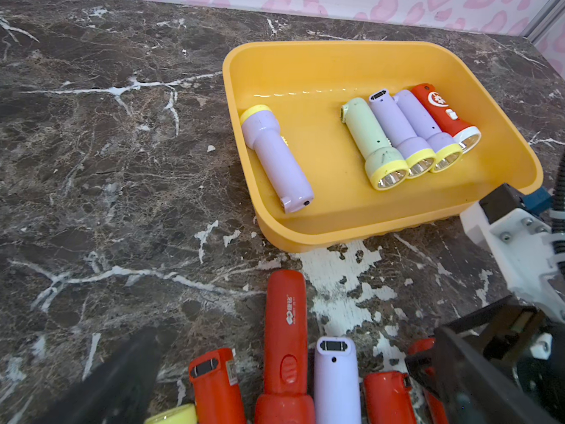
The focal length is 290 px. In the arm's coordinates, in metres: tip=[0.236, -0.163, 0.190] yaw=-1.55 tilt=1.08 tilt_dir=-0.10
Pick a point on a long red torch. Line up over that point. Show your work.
Long red torch: at (283, 367)
Going straight down, the gripper lands at: (248, 368)
Offset right in the image ≈ 0.023 m
Offset up in the image ≈ 0.000 m
Image right, in the arm's axes = (cos(yaw), sin(yaw)) = (cos(-1.55), sin(-1.55)) = (0.021, -1.000)
Image up, in the arm's axes = (-sin(yaw), cos(yaw)) = (1.000, 0.021)
Move = offset right × image right + offset up × image up = 0.023 × (0.021, -1.000) + 0.000 × (1.000, 0.021) = (0.000, -0.023) m
Target = tip + move = (0.236, -0.163) + (0.000, -0.023) = (0.236, -0.186) m
Distance to move = √(0.000² + (-0.023)²) = 0.023 m
Lined up already (within 0.02 m)? 0.023 ≥ 0.02, so no
